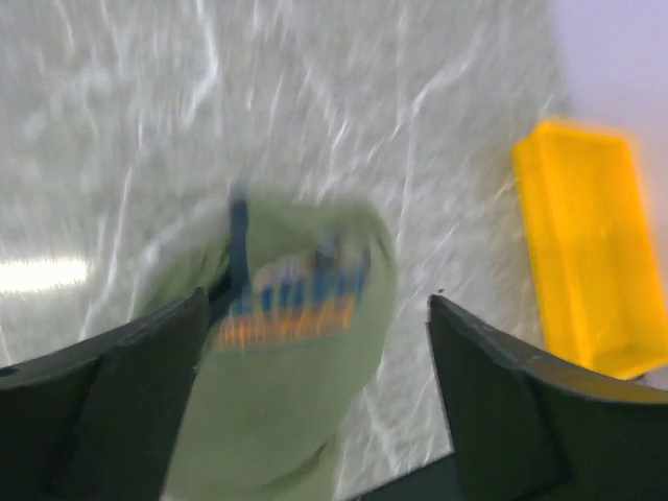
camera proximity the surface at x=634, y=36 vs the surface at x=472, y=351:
surface at x=472, y=351
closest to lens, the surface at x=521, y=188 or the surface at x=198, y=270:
surface at x=198, y=270
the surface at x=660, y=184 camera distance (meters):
0.647
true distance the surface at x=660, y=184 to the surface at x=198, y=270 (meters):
0.714
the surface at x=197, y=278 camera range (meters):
0.367
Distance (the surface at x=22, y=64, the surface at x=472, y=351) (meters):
0.407
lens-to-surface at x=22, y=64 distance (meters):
0.329
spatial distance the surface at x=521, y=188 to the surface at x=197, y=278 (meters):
0.484
